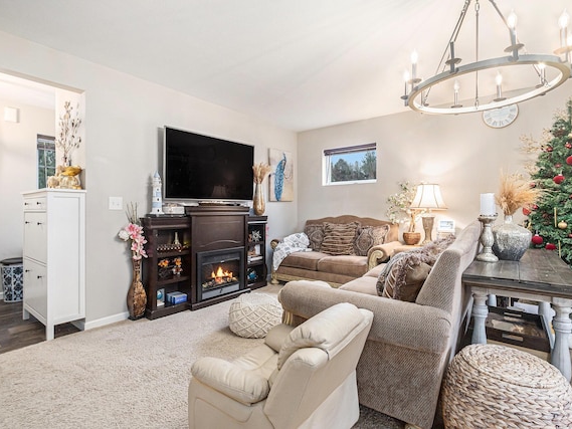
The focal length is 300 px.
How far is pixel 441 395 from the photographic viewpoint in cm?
162

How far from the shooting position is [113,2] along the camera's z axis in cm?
202

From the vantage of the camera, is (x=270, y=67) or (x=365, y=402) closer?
(x=365, y=402)

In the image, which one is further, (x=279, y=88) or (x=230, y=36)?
(x=279, y=88)

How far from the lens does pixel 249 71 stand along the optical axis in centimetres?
307

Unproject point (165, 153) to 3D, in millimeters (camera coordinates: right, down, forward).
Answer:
(-1332, -676, 3253)

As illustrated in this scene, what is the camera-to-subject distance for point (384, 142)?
4578mm

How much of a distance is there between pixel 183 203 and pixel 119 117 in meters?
1.17

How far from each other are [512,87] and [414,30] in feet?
6.49

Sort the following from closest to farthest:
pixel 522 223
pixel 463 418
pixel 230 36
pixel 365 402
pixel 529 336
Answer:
pixel 463 418, pixel 365 402, pixel 529 336, pixel 230 36, pixel 522 223

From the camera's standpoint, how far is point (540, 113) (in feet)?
11.5

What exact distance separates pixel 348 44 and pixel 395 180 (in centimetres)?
243

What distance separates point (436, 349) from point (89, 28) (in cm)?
319

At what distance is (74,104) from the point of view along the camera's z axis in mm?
2932

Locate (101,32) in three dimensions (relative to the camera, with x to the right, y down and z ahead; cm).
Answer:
(-149, -146, 236)

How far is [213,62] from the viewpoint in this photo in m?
2.88

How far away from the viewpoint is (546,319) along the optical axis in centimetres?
235

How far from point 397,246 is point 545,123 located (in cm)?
215

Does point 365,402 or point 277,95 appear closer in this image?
point 365,402

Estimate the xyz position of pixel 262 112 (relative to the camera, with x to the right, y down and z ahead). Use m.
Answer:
(-0.34, -1.49, 4.34)

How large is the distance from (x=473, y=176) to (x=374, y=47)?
2.32 meters

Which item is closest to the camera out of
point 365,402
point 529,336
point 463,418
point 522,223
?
point 463,418

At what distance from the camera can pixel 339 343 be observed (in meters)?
1.13
